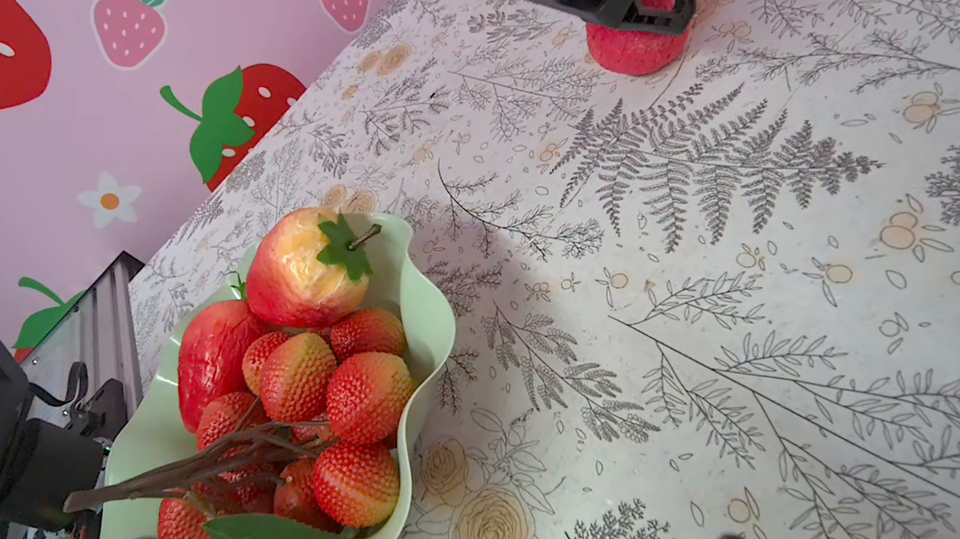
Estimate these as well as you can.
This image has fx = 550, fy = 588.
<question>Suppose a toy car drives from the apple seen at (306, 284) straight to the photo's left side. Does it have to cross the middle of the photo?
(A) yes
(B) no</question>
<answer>(B)</answer>
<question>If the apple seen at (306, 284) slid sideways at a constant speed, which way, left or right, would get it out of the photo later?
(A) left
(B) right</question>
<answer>(B)</answer>
